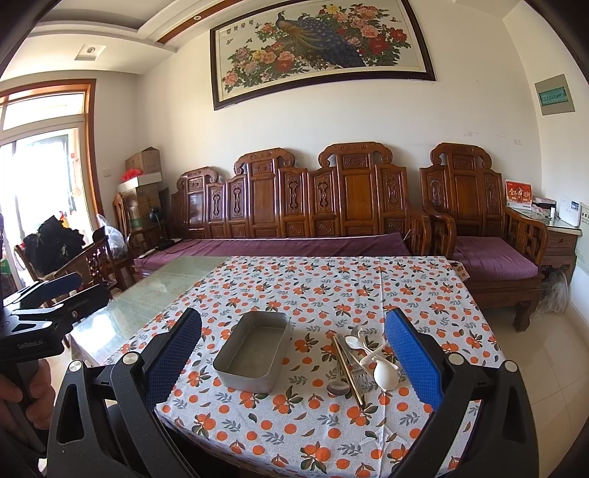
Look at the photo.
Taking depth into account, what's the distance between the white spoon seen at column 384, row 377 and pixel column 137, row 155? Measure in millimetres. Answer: 2602 mm
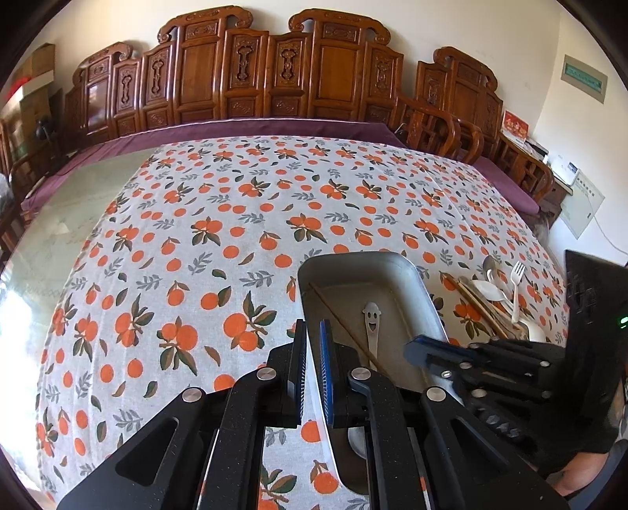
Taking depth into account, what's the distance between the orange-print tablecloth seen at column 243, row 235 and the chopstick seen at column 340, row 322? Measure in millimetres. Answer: 170 mm
